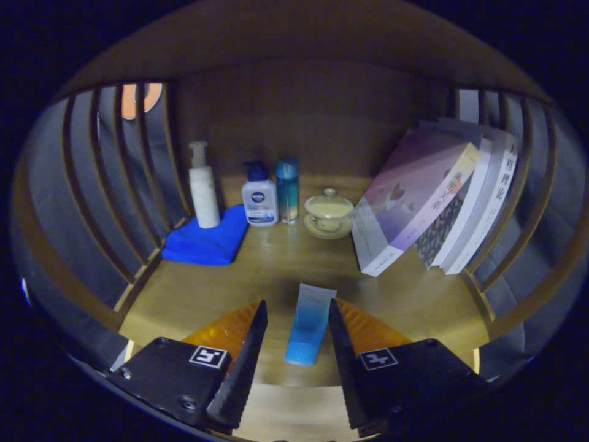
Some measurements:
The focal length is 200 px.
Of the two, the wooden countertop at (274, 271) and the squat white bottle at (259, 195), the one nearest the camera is the wooden countertop.
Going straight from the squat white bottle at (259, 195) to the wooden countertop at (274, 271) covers 15 centimeters.
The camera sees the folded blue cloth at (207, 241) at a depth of 29 centimeters.
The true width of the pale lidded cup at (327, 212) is 7 centimeters.
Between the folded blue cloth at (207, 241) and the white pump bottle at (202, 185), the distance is 11 centimeters.
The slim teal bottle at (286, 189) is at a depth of 34 centimeters.
